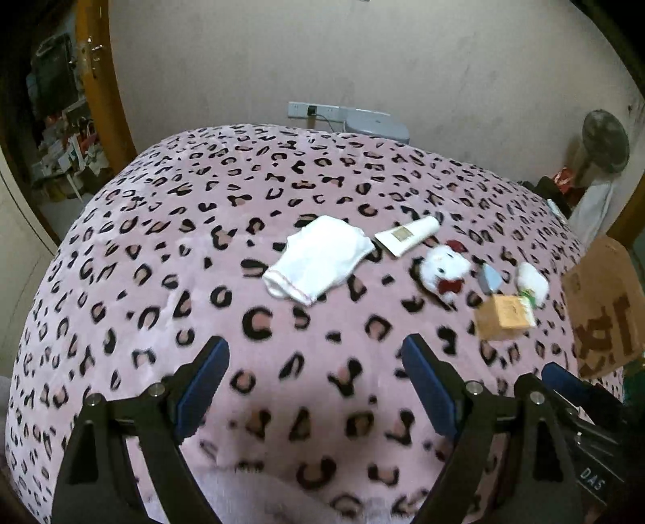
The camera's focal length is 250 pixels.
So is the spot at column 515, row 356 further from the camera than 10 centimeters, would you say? Yes.
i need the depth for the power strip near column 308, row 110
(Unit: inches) 41.0 inches or so.
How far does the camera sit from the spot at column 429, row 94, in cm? Maybe 86.8 centimeters.
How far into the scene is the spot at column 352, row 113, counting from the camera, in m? 0.918 meters or so.
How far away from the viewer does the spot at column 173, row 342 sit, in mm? The spot at column 173, row 342 sits about 233 millimeters away.
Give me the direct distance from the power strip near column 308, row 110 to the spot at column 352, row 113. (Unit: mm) It comes to 250 millimeters.
